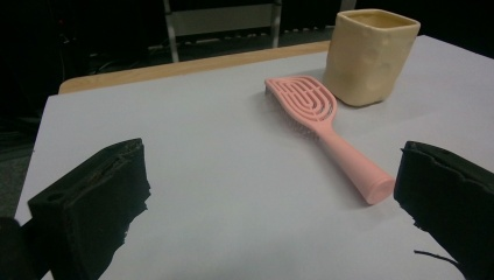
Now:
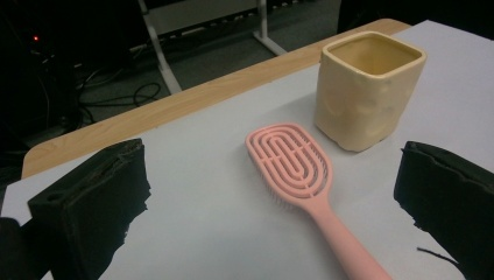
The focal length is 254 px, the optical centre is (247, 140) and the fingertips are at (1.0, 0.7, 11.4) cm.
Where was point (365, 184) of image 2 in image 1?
[362, 128]
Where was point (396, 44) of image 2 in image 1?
[396, 18]
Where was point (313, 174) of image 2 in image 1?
[321, 107]
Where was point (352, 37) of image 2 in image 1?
[363, 11]
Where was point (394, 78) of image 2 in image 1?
[393, 34]
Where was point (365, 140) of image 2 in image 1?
[365, 93]
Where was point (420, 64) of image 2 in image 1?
[414, 29]
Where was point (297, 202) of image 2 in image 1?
[306, 122]
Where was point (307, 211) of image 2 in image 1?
[313, 129]
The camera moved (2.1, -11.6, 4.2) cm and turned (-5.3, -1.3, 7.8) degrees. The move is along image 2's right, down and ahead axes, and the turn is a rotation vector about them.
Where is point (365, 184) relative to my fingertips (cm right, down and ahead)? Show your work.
In image 1: (362, 128)
Lens distortion: small
Without the rotation = (362, 128) rotated by (5.3, 1.3, -7.8) degrees = (366, 88)
Disparity in y = 88 - 184 = -96 px
Pixels from centre = 88 - 140 = -52 px
Depth = (focal length * move down - pixels from centre * move ahead) / disparity = (254 * (-11.6) - (-52) * 4.2) / (-96) = (-2946.4 - (-218.4)) / (-96) = -2728 / (-96) = 28.4 cm
Right of the camera = (x - centre x) * depth / focal length = (365 - 247) * 28.4 / 254 = 13.2 cm
Down from the camera = (y - centre y) * depth / focal length = (184 - 140) * 28.4 / 254 = 4.9 cm
From the fingertips = (right, down, depth) - fingertips = (13.2, 4.9, 28.4) - (1.0, 0.7, 11.4) = (12.2, 4.2, 17.0) cm
Between the fingers? no
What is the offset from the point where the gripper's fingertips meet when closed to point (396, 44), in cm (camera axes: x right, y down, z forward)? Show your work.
In image 1: (396, 18)
Lens distortion: small
Without the rotation = (396, 18) rotated by (5.3, 1.3, -7.8) degrees = (391, -36)
Disparity in y = -36 - 44 = -80 px
Pixels from centre = -36 - 140 = -176 px
Depth = (focal length * move down - pixels from centre * move ahead) / disparity = (254 * (-11.6) - (-176) * 4.2) / (-80) = (-2946.4 - (-739.2)) / (-80) = -2207.2 / (-80) = 27.6 cm
Right of the camera ≈ 16.4 cm
Down from the camera ≈ -10.5 cm
From the fingertips = (right, down, depth) - fingertips = (16.4, -10.5, 27.6) - (1.0, 0.7, 11.4) = (15.4, -11.2, 16.2) cm
Between the fingers? no
